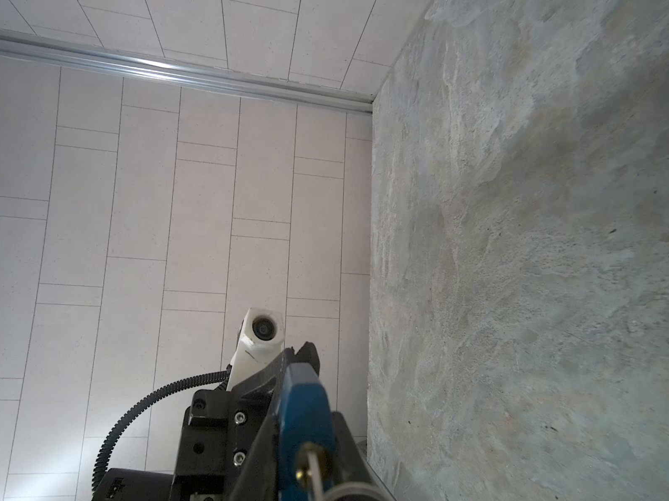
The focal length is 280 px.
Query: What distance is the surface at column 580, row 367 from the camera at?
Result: Looks like 226 millimetres.
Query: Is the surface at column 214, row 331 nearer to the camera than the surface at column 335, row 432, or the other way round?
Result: The surface at column 335, row 432 sits closer.
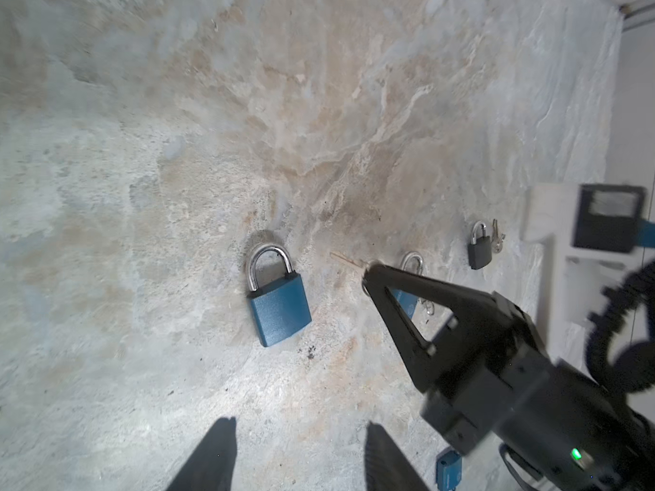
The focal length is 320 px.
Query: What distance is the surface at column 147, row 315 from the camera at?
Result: Looks like 199 millimetres.
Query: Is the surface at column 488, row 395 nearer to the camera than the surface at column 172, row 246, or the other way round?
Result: The surface at column 488, row 395 sits closer.
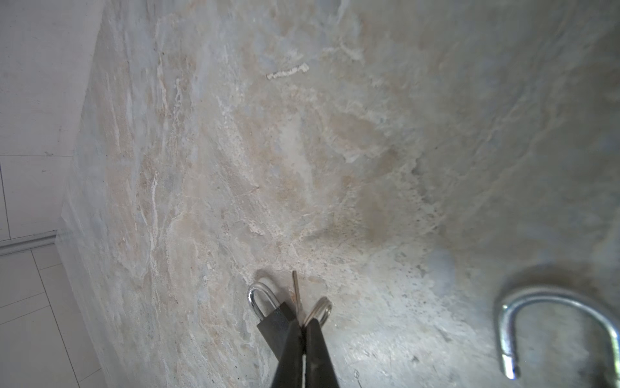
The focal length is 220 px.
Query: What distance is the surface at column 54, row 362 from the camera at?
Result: Looks like 572 millimetres.
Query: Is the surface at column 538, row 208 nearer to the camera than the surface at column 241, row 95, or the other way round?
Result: The surface at column 538, row 208 sits closer.
